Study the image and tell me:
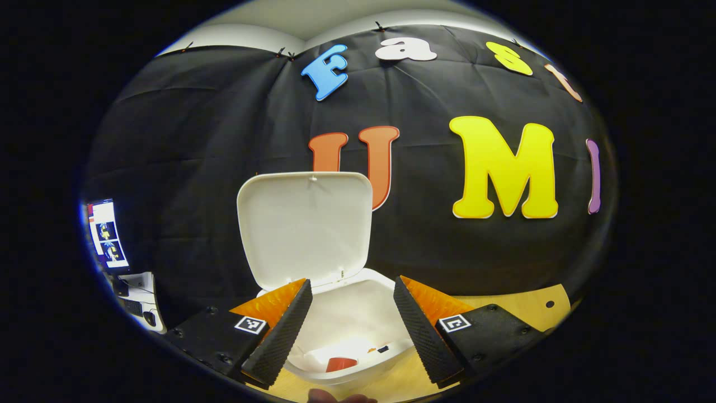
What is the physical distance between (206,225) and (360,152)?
2.171 feet

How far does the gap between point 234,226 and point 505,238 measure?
2.988 feet

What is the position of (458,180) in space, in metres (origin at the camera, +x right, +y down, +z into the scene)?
(0.245, -0.069, 0.377)

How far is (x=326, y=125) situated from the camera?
534 mm

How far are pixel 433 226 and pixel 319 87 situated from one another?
665 mm

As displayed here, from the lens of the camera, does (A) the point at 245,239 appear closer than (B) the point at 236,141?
Yes

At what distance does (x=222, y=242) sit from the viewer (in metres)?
0.565

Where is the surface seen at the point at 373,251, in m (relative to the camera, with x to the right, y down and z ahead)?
(0.049, 0.149, 0.496)

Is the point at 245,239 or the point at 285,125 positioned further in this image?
the point at 285,125

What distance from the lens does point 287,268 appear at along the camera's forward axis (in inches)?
8.10

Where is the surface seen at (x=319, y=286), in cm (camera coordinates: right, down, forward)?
(-5.5, 13.5, 23.5)

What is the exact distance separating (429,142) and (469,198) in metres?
0.185

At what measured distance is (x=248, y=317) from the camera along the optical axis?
0.205 ft

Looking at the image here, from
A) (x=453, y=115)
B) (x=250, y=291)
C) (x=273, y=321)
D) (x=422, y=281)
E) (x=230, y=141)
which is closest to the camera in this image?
(x=273, y=321)

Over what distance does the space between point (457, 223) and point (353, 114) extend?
46.2 cm

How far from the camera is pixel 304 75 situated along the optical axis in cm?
56.1

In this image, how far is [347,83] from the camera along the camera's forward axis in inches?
19.10

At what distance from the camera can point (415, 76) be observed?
385 millimetres

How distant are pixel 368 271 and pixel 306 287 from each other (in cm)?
17.3

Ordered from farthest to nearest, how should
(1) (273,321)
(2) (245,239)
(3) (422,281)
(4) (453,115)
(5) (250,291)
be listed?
(5) (250,291)
(3) (422,281)
(4) (453,115)
(2) (245,239)
(1) (273,321)

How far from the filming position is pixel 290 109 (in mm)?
588

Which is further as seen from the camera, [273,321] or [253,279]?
[253,279]

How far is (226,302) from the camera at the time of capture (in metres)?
0.551
